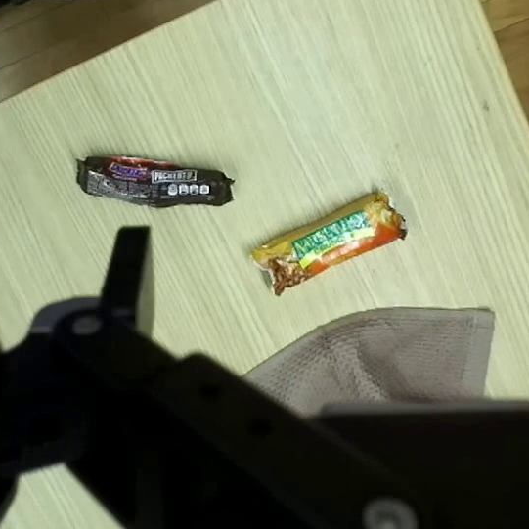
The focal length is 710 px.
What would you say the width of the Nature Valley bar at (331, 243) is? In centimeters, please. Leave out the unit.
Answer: 4.0
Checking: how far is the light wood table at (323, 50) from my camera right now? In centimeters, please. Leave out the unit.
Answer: 59.1
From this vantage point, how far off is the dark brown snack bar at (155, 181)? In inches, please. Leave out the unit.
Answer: 22.8
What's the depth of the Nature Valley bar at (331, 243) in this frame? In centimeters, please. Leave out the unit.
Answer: 59.2
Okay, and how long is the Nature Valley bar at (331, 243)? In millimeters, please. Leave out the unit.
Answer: 121
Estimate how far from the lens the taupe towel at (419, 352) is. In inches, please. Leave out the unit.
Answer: 24.9
